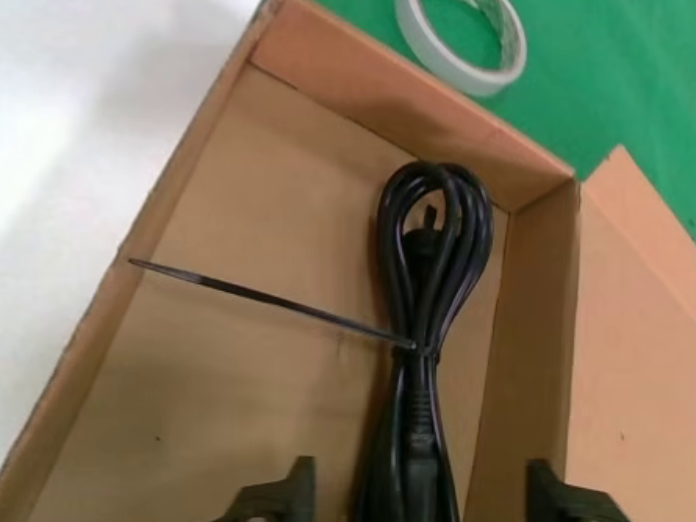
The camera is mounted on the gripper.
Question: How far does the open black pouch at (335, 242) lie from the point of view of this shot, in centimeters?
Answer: open black pouch not found

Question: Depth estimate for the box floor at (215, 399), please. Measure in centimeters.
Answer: around 24.4 cm

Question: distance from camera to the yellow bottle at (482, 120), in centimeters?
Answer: not found

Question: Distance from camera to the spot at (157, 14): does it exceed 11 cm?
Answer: yes

